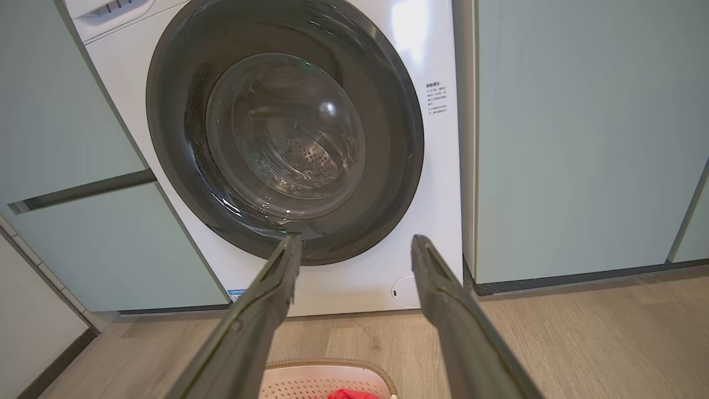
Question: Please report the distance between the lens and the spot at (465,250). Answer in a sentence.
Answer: The spot at (465,250) has a depth from the camera of 61.2 cm.

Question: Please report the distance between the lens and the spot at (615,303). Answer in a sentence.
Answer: The spot at (615,303) has a depth from the camera of 60.3 cm.

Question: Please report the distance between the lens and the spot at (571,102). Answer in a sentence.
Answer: The spot at (571,102) has a depth from the camera of 43.9 cm.

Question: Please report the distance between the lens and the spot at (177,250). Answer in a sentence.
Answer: The spot at (177,250) has a depth from the camera of 69.0 cm.

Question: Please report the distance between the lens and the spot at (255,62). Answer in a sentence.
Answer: The spot at (255,62) has a depth from the camera of 44.5 cm.

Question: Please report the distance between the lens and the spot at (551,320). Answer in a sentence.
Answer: The spot at (551,320) has a depth from the camera of 61.0 cm.

